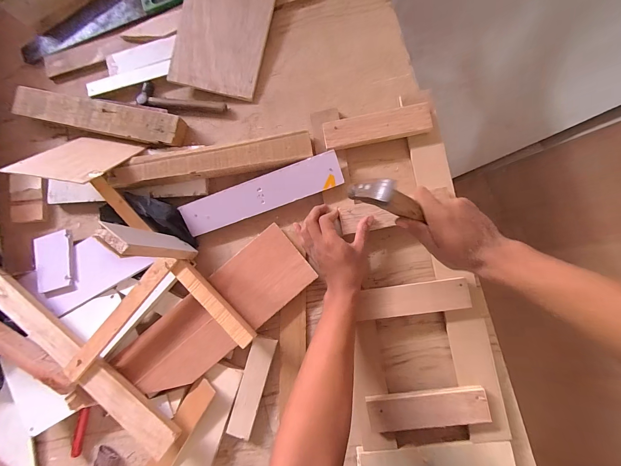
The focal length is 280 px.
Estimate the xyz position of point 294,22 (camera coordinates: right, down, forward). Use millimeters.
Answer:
(-32, -429, 569)

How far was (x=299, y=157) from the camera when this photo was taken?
507 mm

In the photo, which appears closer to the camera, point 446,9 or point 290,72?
point 290,72

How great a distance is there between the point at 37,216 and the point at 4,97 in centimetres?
26.0

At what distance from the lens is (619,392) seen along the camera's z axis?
86.8 centimetres

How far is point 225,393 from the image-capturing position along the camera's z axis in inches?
19.71

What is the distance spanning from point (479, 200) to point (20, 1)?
1312 millimetres

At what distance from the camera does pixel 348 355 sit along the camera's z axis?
0.394m

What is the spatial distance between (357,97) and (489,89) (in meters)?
0.675

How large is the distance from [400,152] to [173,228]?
441mm

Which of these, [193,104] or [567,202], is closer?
[193,104]

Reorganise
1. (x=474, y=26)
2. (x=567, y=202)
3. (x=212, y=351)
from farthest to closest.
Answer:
(x=474, y=26) > (x=567, y=202) > (x=212, y=351)

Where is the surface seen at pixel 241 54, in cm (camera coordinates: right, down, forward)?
(-13.8, -35.6, 55.6)

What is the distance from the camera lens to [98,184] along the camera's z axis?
1.697 feet

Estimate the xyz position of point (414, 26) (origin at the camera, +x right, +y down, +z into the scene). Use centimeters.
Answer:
(40.3, -79.8, 107.7)

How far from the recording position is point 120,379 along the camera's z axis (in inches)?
19.60

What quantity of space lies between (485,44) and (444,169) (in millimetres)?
737

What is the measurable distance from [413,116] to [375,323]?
0.376m

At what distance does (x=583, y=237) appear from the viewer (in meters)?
0.808

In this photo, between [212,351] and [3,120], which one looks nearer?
[212,351]

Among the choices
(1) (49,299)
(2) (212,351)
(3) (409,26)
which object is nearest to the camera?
(2) (212,351)

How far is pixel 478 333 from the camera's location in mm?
467

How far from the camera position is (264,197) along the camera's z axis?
0.513 meters
